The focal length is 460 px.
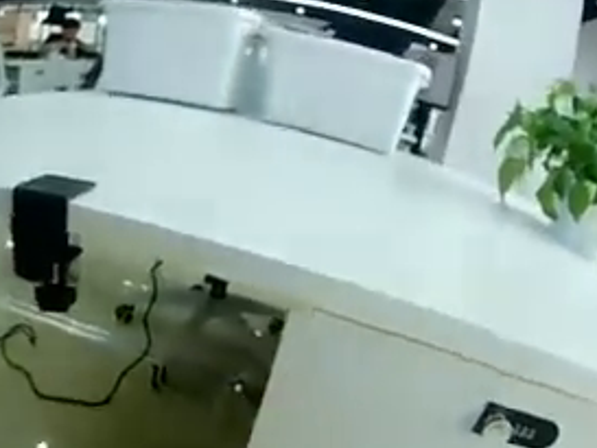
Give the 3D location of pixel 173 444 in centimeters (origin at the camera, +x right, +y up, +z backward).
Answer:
(-29.4, -54.0, -100.7)

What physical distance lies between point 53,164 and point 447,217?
48.1cm

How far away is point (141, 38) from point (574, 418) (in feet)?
3.970

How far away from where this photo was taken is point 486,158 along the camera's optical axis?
2954 millimetres

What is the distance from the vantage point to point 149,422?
3.456ft

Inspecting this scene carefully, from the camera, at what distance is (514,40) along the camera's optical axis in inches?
107.00

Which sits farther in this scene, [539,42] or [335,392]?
[539,42]

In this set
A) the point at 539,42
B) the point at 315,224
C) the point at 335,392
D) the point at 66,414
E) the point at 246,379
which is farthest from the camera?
the point at 539,42

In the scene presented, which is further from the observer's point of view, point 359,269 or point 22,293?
point 22,293

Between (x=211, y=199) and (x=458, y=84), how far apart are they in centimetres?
288.5

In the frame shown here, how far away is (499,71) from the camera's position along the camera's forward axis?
109.90 inches

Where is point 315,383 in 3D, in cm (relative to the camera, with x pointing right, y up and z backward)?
(1.5, -11.3, -31.7)

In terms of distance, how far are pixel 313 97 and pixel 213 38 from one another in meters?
0.289

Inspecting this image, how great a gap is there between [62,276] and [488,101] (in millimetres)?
3057

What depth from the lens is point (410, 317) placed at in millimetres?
291

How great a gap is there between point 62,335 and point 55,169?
1.102 m

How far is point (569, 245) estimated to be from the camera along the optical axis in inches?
29.46

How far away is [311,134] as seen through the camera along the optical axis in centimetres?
115.2

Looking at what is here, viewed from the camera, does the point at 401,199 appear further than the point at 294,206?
Yes

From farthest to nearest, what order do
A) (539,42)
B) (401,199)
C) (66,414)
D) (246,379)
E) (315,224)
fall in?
1. (539,42)
2. (246,379)
3. (66,414)
4. (401,199)
5. (315,224)

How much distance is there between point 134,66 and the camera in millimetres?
1148

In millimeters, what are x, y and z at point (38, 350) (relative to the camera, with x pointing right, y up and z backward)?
(-767, -364, -1174)

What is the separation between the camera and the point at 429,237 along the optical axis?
472 mm
